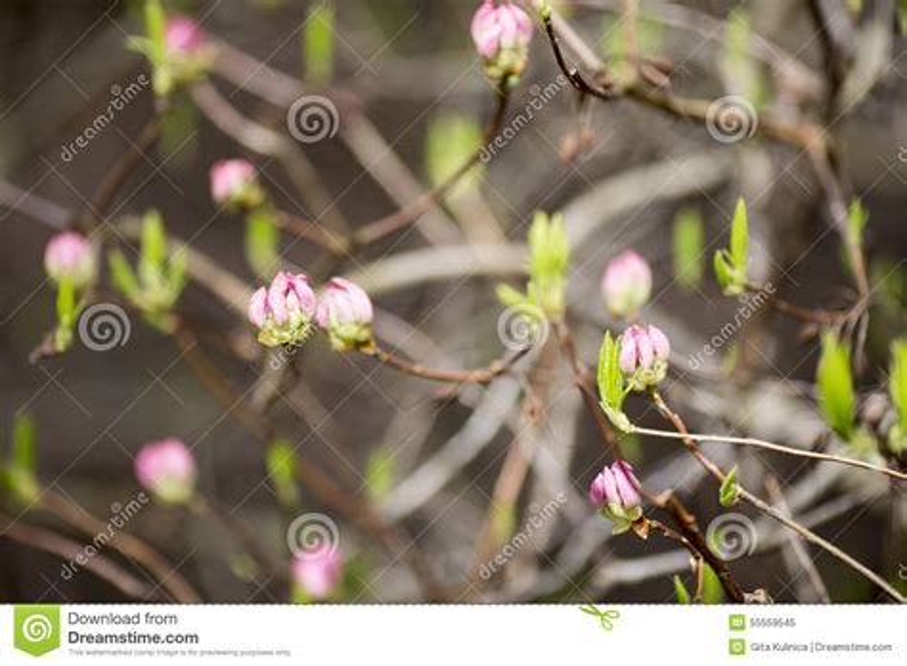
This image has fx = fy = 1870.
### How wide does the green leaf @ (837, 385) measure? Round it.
about 1 cm

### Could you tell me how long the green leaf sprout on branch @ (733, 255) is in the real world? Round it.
about 3 cm

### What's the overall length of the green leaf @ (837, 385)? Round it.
about 3 cm

